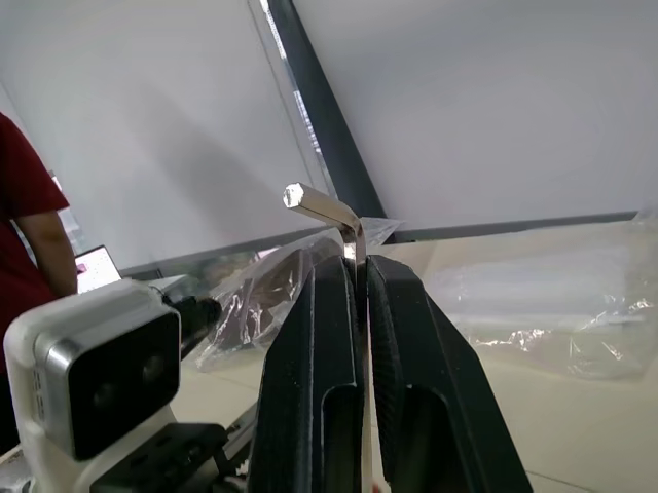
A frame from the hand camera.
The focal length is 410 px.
Report the depth value at the red sleeve near column 29, row 191. Give it in centimeters.
=> 88.0 centimetres
Is the loose hex key near column 331, row 210 farther from the camera than the surface at column 229, row 433?
=> no
Estimate how far from the lens the surface at column 154, row 313 is. Give it in centimeters.
=> 13.2 centimetres
Which of the surface at column 26, row 169 or the surface at column 430, row 312 is the shorter distance from the camera?
=> the surface at column 430, row 312
Which is at less depth: the surface at column 355, row 78 or the surface at column 130, row 462?
=> the surface at column 130, row 462
